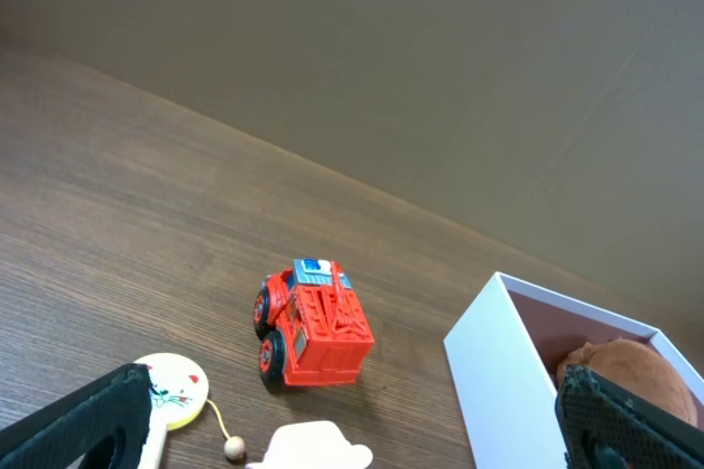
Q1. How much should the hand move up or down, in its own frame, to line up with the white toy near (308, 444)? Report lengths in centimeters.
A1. 12.3 cm down

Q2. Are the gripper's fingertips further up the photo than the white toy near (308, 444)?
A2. yes

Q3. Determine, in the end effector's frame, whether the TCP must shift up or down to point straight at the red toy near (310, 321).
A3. down

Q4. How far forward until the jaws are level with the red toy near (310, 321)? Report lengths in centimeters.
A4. 13.9 cm

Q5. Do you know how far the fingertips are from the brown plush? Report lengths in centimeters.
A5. 35.3 cm

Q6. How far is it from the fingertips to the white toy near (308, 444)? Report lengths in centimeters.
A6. 14.8 cm

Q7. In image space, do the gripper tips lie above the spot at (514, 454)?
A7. yes

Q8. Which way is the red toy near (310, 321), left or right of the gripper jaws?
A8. left

